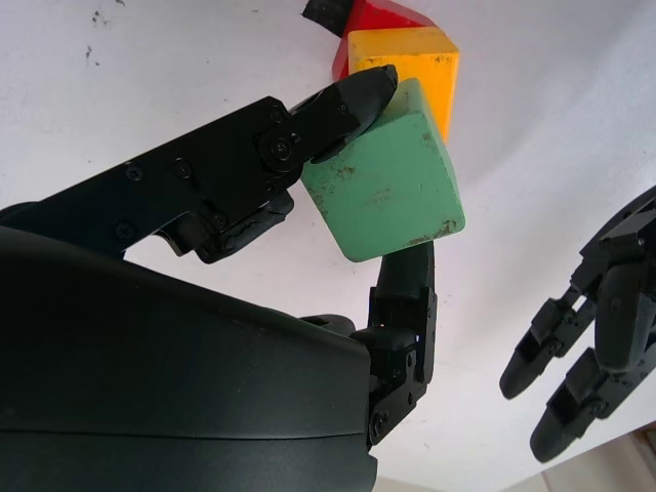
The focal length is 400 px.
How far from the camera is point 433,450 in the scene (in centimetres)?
61.7

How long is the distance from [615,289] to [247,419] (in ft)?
0.785

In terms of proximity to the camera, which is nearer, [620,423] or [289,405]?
[289,405]

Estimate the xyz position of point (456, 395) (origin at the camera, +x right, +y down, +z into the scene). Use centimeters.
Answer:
(15.6, 19.2, 52.1)

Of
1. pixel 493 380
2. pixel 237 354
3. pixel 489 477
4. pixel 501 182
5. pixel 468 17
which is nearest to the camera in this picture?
pixel 237 354

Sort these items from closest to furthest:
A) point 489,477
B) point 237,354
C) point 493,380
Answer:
point 237,354
point 493,380
point 489,477

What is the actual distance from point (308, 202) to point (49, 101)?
7.77 inches

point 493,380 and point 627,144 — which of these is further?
point 493,380

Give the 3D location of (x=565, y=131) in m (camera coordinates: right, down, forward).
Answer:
(0.174, -0.088, 0.303)

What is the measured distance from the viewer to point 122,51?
261 mm

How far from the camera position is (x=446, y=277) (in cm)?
39.1

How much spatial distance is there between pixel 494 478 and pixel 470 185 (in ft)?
1.957

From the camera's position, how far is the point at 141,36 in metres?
0.256

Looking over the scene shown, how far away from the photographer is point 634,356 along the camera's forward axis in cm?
21.6

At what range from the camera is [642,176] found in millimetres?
335

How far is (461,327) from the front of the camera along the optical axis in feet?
1.440

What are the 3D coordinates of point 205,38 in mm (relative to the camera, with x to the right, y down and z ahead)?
(-84, -134, 257)

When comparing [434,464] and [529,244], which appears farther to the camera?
[434,464]

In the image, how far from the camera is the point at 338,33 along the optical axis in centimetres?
25.7

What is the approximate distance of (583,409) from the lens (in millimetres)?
291

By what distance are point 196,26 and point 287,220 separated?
158mm

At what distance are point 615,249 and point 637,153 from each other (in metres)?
0.132

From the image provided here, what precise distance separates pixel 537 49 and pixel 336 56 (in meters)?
0.135
